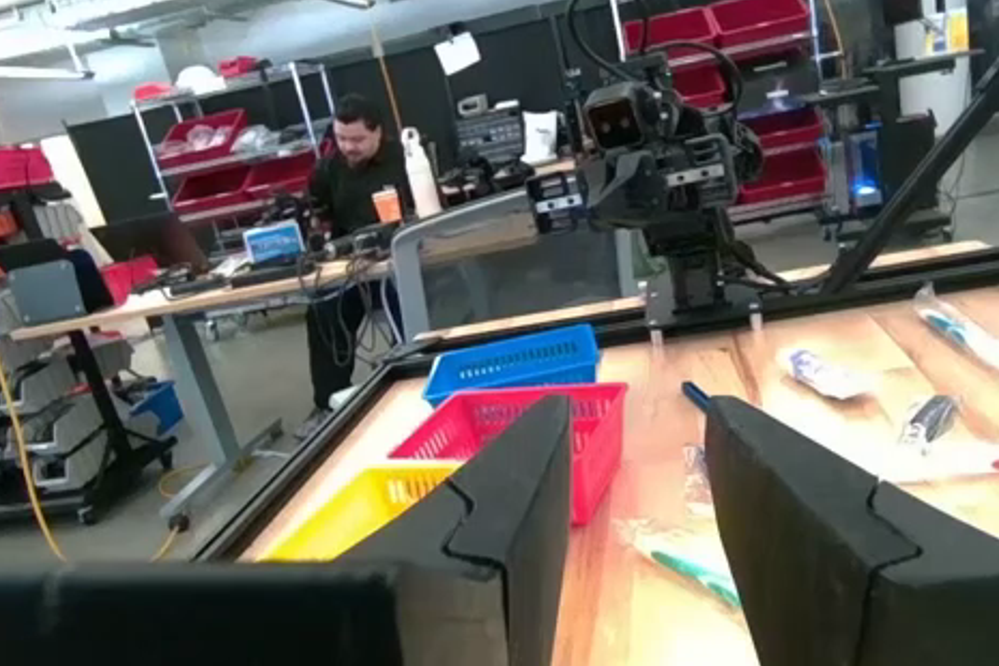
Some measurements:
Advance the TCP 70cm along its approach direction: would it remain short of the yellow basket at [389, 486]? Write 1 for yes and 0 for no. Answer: 0
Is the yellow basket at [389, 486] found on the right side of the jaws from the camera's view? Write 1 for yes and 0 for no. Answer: 0
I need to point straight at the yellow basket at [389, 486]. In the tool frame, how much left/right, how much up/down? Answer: 13.9cm left, 21.5cm down
